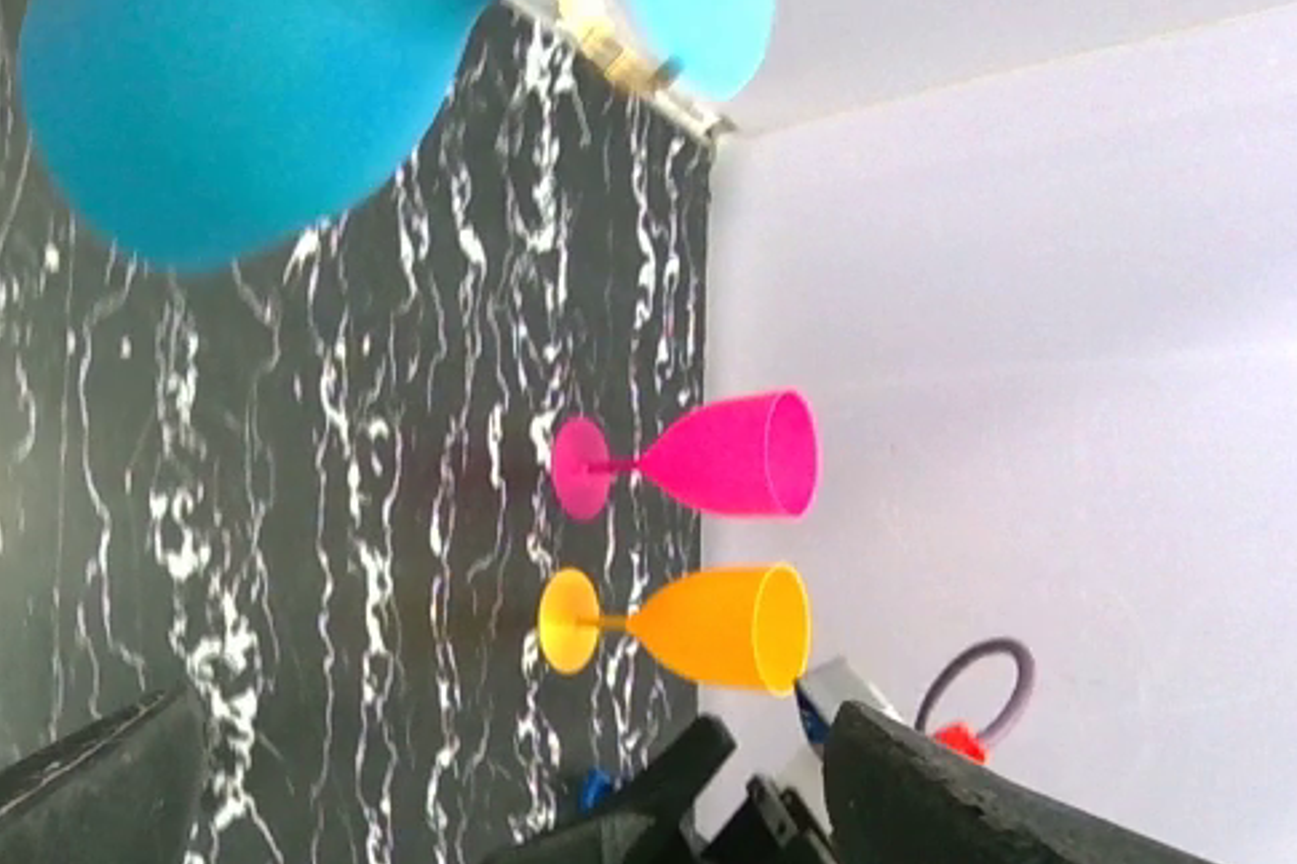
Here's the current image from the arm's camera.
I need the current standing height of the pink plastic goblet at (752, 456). Its top is 16.2 centimeters up.
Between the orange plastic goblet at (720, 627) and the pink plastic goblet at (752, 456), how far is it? Looks like 10.8 centimeters.
